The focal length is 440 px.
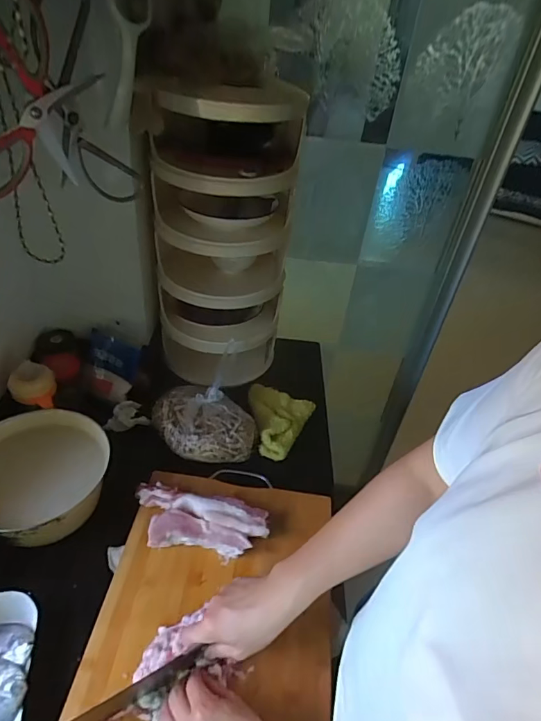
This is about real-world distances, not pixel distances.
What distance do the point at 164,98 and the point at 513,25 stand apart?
64.7cm

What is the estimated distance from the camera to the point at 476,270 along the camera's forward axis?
120.3 centimetres

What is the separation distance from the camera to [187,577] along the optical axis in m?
0.594

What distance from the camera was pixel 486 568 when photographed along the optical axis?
10.94 inches

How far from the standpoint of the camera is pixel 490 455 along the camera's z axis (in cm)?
32.1

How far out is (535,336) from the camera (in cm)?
139.6

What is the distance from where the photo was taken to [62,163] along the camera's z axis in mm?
501

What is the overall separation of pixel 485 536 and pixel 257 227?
0.598 m

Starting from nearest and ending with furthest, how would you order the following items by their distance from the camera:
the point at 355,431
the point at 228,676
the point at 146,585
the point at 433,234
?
the point at 228,676, the point at 146,585, the point at 433,234, the point at 355,431

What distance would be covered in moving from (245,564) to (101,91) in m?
0.660

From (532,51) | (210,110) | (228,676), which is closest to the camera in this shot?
(228,676)

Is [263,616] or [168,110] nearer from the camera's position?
[263,616]

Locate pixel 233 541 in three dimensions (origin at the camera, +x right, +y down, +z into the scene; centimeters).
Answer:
(-5.1, 25.0, 61.5)

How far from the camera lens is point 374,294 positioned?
3.852ft

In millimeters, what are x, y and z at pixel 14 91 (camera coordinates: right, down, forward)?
(-257, -271, 447)

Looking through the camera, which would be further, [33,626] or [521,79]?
[521,79]

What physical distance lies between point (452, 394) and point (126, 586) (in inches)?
44.08

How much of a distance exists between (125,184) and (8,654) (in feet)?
1.870

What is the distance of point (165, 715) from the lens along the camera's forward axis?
447mm

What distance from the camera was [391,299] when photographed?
1.196m

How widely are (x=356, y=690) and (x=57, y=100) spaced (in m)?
0.655

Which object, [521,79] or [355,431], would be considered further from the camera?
[355,431]

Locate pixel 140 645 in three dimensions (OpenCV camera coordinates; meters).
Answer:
(-0.153, 0.335, 0.522)
